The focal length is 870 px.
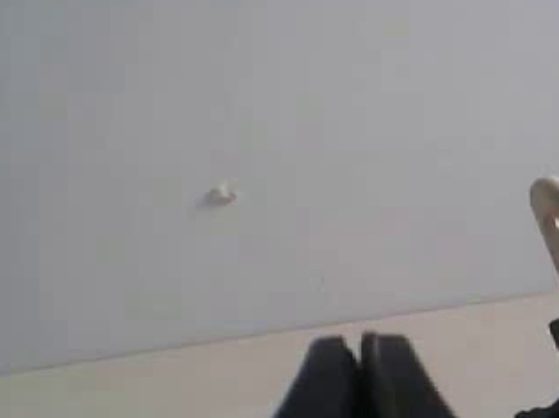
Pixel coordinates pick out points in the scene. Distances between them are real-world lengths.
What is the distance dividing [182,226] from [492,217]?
270 millimetres

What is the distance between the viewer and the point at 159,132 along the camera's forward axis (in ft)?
2.226

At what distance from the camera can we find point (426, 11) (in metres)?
0.687

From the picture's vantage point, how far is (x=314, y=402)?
9.7 centimetres

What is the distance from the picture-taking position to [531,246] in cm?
77.9

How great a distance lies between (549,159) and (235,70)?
0.948ft

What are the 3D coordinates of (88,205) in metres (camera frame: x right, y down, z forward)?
(-0.146, -0.003, 0.687)

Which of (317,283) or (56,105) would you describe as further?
(317,283)

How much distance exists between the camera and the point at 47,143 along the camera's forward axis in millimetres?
666

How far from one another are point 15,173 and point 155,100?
4.55 inches

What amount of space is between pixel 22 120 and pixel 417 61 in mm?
306

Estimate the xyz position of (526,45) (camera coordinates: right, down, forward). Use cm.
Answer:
(20.6, -13.7, 71.3)

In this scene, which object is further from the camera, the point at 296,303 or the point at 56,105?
the point at 296,303

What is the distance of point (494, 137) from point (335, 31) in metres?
0.170

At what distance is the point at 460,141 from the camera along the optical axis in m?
0.731

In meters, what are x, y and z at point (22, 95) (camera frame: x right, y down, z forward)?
(-0.185, -0.083, 0.651)

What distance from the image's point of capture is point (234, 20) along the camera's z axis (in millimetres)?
661

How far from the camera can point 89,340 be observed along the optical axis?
724 mm

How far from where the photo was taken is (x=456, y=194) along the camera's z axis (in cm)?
74.6

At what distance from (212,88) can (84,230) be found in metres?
0.148
